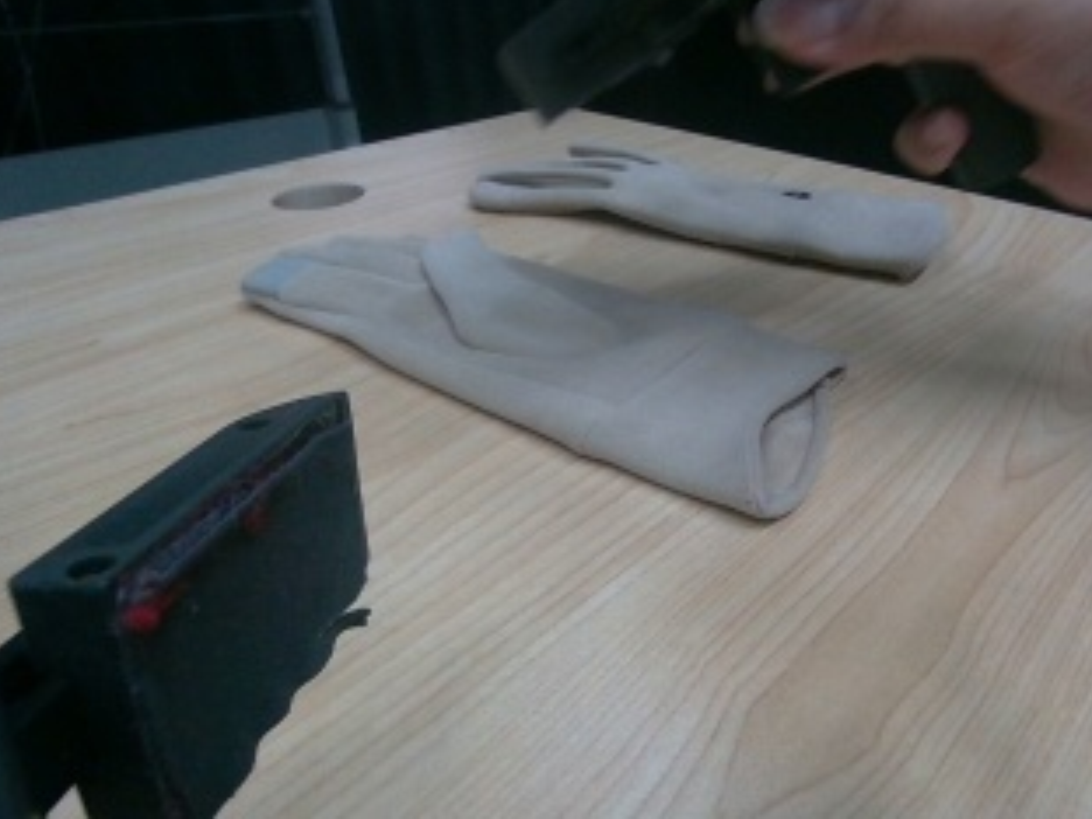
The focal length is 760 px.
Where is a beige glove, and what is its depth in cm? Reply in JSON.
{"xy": [855, 232], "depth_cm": 34.7}
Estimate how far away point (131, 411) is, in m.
0.242
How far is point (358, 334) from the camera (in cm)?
28.0
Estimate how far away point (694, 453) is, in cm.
22.3
